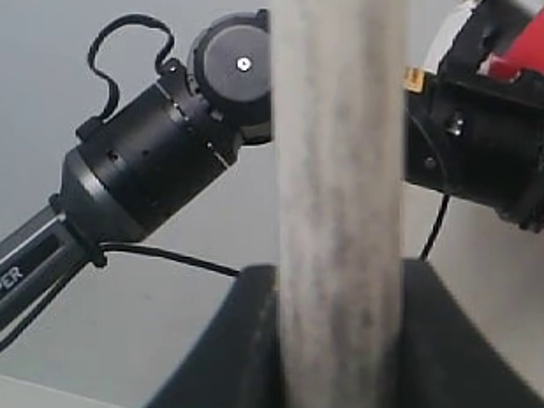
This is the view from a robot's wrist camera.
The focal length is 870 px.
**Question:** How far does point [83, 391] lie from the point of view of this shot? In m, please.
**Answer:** 1.632 meters.

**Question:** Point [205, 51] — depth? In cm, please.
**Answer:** 45.2 centimeters.

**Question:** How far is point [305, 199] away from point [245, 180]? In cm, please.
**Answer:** 110.7 centimeters.

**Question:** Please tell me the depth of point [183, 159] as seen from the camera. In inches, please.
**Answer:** 18.4 inches.

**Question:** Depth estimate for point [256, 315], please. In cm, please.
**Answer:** 10.2 centimeters.

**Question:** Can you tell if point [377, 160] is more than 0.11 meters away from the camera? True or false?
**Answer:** False.

